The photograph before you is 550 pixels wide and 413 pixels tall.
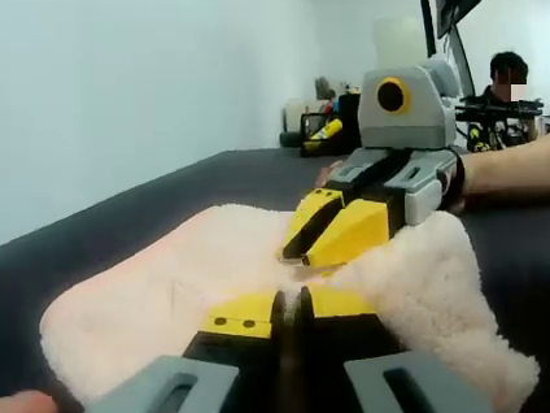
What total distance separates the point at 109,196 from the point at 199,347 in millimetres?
470

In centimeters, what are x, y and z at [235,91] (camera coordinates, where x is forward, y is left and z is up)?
(87.2, 13.8, 38.5)

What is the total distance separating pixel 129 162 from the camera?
1.605 feet

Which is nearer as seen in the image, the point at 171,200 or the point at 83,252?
the point at 83,252

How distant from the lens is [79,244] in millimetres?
252

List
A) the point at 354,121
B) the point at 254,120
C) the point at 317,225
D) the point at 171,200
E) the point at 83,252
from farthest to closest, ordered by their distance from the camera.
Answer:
the point at 254,120 → the point at 354,121 → the point at 171,200 → the point at 83,252 → the point at 317,225

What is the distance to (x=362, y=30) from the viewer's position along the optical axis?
6.363 feet

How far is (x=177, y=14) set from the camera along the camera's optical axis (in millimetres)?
545

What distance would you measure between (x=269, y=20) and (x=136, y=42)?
2.934 ft

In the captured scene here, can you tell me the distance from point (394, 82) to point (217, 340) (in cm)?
20.1

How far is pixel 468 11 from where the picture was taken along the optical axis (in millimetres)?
486

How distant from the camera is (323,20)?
76.56 inches

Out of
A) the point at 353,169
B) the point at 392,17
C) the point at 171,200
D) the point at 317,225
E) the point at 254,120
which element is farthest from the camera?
the point at 392,17

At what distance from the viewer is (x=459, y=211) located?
23.2 cm

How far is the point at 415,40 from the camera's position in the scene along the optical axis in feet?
6.156

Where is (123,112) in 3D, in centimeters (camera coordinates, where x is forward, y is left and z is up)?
(46.0, 30.0, 17.4)

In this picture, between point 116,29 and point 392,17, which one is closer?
point 116,29

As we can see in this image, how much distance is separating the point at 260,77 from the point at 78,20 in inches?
32.59

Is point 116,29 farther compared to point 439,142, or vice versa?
point 116,29

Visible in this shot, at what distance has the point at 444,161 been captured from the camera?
0.166 metres

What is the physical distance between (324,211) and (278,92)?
3.964 ft

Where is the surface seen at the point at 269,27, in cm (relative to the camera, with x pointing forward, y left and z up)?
(110.6, 3.5, 83.5)

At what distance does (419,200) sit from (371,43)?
2.417m
